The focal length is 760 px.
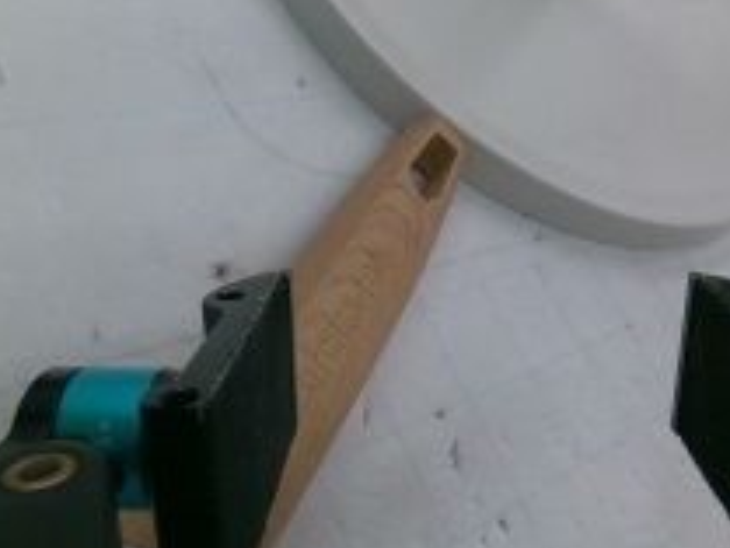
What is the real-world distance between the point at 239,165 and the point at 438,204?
0.144 feet

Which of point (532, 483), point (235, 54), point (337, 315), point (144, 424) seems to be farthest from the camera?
point (235, 54)

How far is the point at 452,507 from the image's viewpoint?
14.8cm

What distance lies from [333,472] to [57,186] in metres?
0.074

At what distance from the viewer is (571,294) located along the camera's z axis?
0.629 feet

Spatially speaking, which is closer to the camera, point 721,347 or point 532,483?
point 721,347

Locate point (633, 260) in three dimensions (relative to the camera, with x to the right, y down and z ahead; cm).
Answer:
(7.6, -0.4, 21.0)

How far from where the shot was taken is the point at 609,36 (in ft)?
0.791

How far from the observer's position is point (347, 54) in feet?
0.622

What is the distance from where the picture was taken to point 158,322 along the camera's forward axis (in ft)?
0.463

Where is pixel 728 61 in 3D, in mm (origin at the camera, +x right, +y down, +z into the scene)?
(133, -78, 270)

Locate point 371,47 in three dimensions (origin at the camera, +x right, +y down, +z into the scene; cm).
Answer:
(0.2, -5.5, 18.6)

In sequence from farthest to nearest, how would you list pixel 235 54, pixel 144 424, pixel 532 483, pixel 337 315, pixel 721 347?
pixel 235 54, pixel 532 483, pixel 337 315, pixel 721 347, pixel 144 424

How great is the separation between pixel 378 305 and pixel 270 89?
0.067 meters

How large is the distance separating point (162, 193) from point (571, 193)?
0.101 meters

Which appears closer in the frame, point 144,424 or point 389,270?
point 144,424

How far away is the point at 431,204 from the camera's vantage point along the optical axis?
166 mm

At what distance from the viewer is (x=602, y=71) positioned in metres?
0.229

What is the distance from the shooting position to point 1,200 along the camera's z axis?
0.140 metres

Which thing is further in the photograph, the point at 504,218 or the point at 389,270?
the point at 504,218

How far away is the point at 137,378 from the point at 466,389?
0.320ft

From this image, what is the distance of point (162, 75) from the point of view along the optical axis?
0.169m

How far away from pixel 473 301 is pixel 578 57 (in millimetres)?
96
